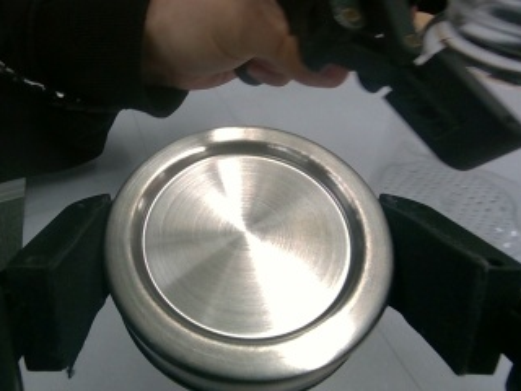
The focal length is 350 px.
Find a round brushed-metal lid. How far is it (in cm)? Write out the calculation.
Pixel: (248, 248)
Edge pixels: (108, 258), (389, 258)
Apparent size = 389 - 108 = 281 px
Actual size: about 6.2 cm
Depth = focal length * actual size / apparent size = 350 * 6.2 / 281 = 7.7 cm
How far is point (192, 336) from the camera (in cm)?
6.9
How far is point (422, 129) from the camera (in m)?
0.12
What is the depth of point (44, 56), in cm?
20.5
